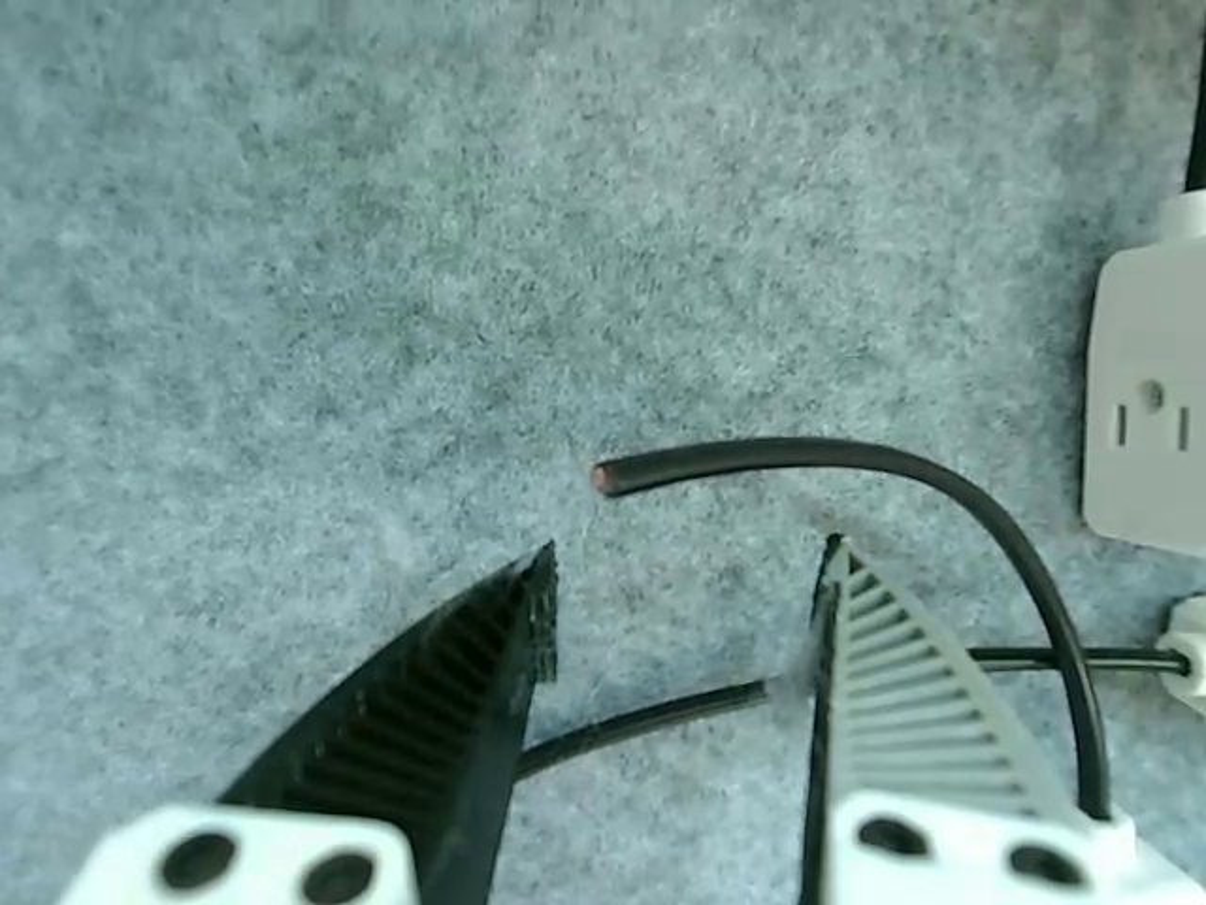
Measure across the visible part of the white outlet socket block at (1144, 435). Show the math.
Real size ≈ 4.7 cm
Edge pixels: (1144, 247), (1144, 543)
Apparent size = 543 − 247 = 296 px
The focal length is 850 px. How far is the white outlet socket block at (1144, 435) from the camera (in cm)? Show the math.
Depth = focal length × real size ÷ apparent size = 850 × 4.7 ÷ 296 = 13.5 cm
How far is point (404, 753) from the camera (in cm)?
8.9
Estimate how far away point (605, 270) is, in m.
0.137
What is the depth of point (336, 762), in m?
0.086
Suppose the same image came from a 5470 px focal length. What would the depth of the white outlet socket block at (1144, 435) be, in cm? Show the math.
Depth = focal length × real size ÷ apparent size = 5470 × 4.7 ÷ 296 = 86.9 cm
